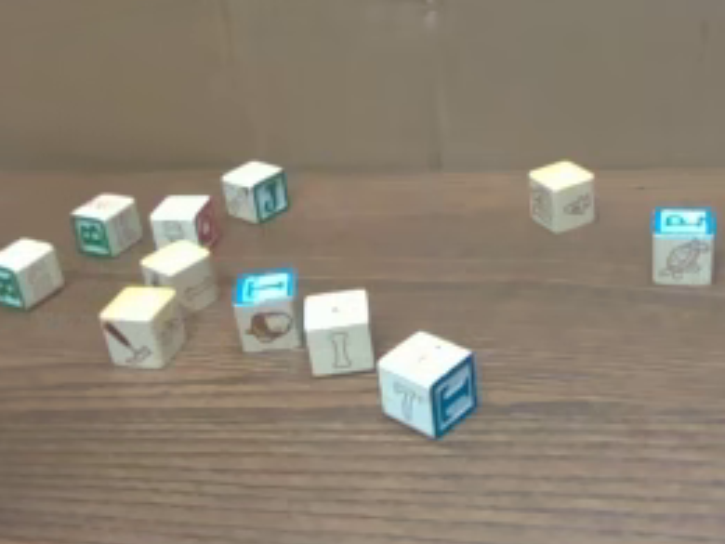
To reach the printed cube at pixel x=428, y=364 starting at the green-faced cube at pixel x=26, y=277, which would be the wrong way to move in the image, left or right? Answer: left
Which one, the green-faced cube at pixel x=26, y=277 or the white cube at pixel x=336, y=313, is not the leftmost of the two? Answer: the white cube
